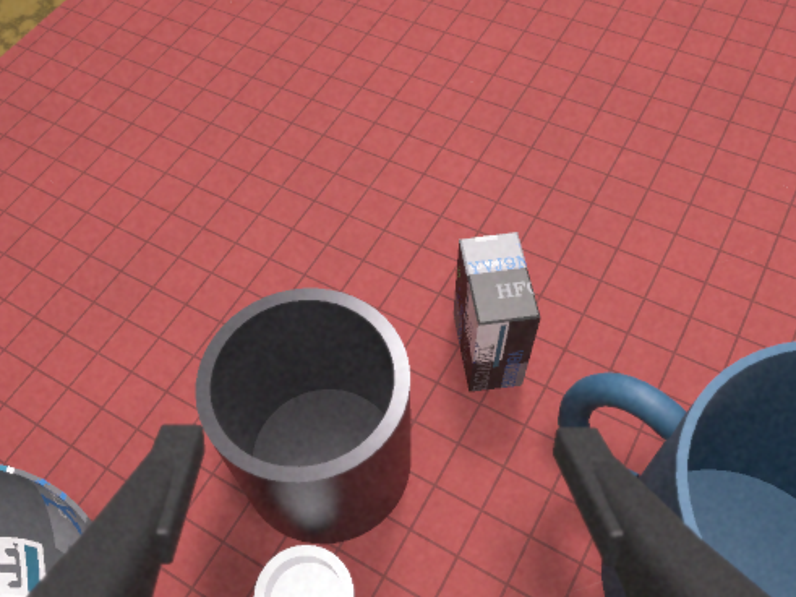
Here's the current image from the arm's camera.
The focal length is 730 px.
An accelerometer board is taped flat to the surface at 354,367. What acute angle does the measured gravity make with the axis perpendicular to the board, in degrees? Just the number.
90
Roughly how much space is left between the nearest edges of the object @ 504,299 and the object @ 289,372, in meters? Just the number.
0.03
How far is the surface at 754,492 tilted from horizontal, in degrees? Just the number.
0
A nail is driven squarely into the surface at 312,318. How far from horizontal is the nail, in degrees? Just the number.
0
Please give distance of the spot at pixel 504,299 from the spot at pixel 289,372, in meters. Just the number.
0.08
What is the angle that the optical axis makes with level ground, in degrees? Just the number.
57
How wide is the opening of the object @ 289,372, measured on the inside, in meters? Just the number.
0.06
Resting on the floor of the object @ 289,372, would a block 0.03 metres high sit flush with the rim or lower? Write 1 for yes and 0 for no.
1
